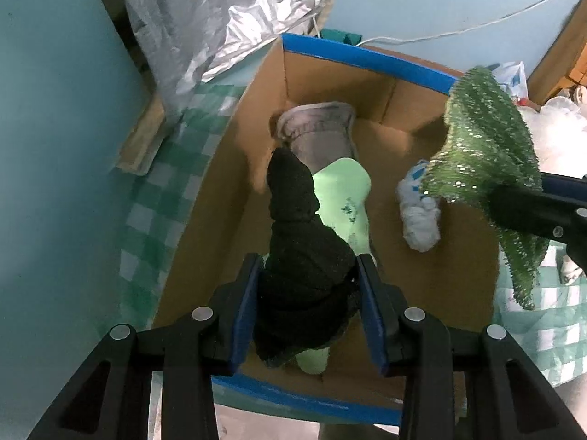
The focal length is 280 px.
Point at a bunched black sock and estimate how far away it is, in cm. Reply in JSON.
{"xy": [303, 245], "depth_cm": 10.8}
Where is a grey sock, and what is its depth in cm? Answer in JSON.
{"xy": [321, 134], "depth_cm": 25.1}
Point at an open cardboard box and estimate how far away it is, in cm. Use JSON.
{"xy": [354, 60], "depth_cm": 26.0}
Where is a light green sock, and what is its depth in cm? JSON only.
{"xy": [349, 199], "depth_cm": 22.1}
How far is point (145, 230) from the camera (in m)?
0.282
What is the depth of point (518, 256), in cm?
9.7
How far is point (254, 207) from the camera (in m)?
0.297
